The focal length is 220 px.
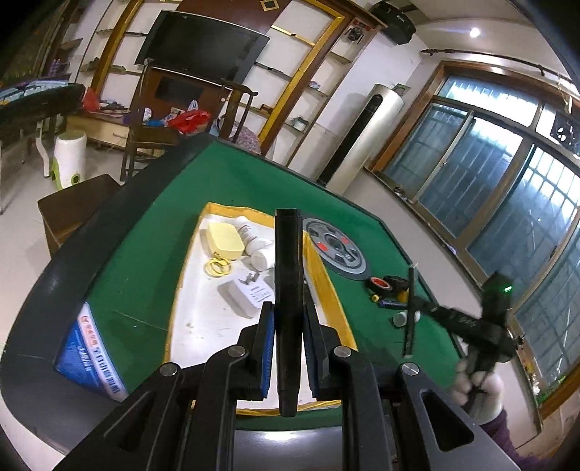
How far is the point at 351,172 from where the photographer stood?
2060mm

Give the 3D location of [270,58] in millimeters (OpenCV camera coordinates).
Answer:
(-152, -1878, 1580)

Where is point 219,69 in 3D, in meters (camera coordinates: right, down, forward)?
(-0.628, -1.678, 1.504)

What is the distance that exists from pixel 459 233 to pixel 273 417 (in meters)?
1.66

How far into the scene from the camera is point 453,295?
3.423 ft

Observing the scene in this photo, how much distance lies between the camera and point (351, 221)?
73.9 cm

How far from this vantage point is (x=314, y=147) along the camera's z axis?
2.25m

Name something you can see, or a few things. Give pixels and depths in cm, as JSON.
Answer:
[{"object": "pale yellow box", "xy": [223, 240], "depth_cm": 29.2}, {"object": "white adapter", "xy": [242, 294], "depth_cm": 24.1}, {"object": "black marker", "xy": [289, 254], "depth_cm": 11.3}]

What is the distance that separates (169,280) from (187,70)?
2.27m

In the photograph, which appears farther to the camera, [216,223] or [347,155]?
[347,155]

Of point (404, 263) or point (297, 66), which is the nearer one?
point (404, 263)

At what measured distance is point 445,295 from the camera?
3.602 feet

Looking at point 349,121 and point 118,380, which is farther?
point 349,121

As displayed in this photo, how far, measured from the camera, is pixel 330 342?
8.7cm

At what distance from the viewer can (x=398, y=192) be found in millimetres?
1759

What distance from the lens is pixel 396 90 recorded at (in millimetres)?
1643

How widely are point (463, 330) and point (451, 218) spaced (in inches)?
61.92

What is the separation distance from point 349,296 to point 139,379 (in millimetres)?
352
